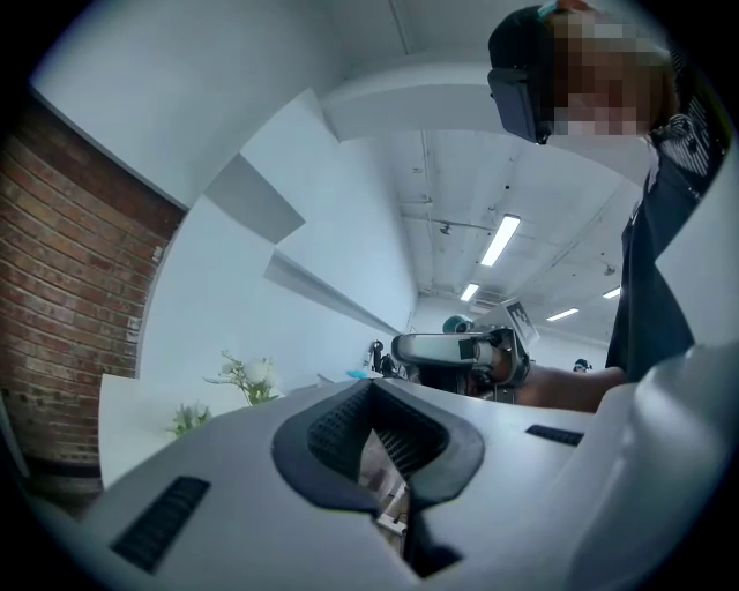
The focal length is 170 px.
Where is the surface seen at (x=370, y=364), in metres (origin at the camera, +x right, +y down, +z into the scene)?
(0.017, 1.147, 2.778)

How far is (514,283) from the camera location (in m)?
3.47

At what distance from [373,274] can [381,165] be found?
123.1 cm

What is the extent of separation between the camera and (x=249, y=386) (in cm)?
41.2

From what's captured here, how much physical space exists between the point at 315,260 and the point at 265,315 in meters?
0.49

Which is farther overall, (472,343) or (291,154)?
(291,154)

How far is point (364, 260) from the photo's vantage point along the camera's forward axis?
1753 millimetres

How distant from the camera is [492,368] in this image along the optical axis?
162 mm

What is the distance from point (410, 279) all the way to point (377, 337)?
1599 mm

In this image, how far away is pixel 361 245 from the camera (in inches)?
65.04

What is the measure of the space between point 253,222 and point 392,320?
2820 millimetres

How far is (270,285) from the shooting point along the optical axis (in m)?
1.02

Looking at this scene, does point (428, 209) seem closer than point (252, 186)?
No

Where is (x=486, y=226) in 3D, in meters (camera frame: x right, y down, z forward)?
(1.821, -1.062, 2.305)

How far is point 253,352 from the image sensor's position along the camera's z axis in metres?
0.96

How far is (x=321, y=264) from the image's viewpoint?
3.884ft

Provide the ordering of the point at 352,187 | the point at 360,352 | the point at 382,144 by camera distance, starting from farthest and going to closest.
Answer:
the point at 360,352 > the point at 382,144 > the point at 352,187

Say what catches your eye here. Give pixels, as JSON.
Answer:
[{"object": "white bench", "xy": [126, 410]}]
